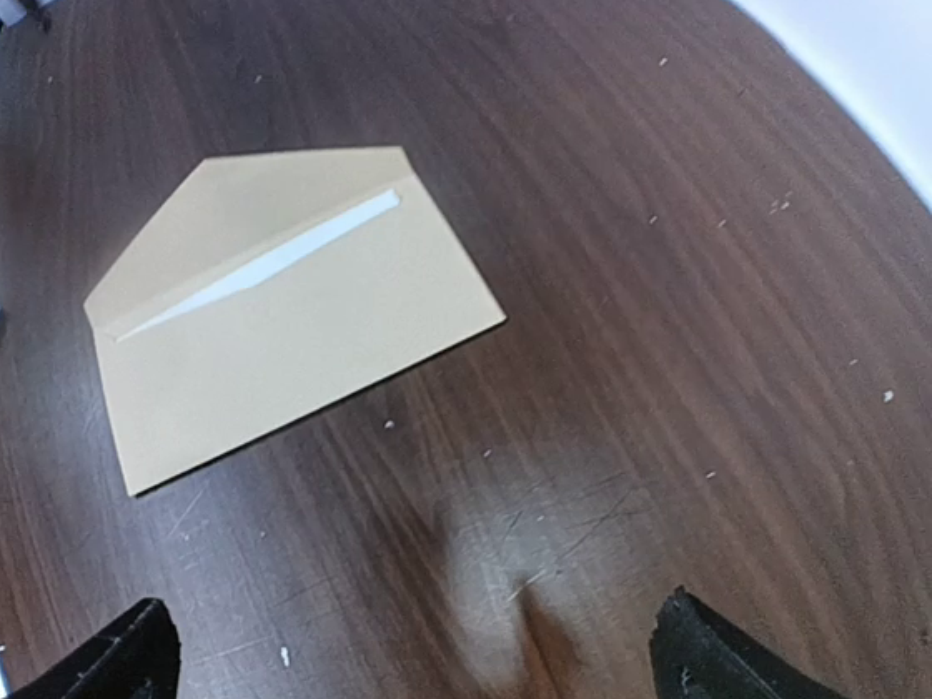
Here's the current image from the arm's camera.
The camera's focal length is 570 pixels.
Query: Determine whether the gripper is lined up with the envelope to a tolerance of 4 cm. (yes/no)
Result: No
Query: Robot, how far forward along the gripper's axis is the letter from your fingertips? Use a full sentence.
Result: For the fingertips to be even with the letter, the arm must advance 24.0 cm.
Query: Where does the letter sit laterally compared with the fingertips? Use a full sentence.
Result: The side-to-side move that centers the gripper on the letter is 8.2 cm left.
Query: Along the gripper's pointing direction, would the envelope lie beyond a 49 cm advance? (yes/no)
Result: No
